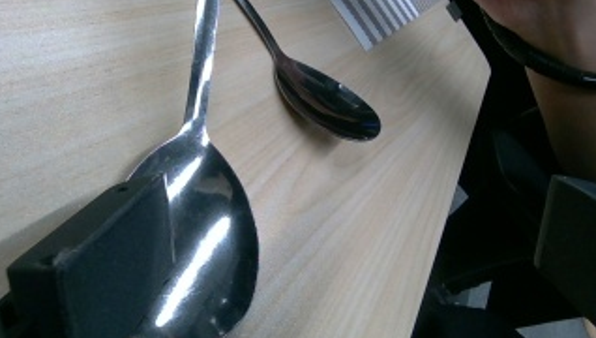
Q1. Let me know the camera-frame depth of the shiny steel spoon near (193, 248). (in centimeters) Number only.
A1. 9.9

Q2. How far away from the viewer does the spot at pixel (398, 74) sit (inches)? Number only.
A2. 10.2

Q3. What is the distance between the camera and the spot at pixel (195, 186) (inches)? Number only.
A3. 4.2

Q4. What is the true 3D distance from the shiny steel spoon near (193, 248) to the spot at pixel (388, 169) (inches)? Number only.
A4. 4.8

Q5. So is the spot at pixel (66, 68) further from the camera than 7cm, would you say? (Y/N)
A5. Y

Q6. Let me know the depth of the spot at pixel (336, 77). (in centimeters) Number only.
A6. 20.1

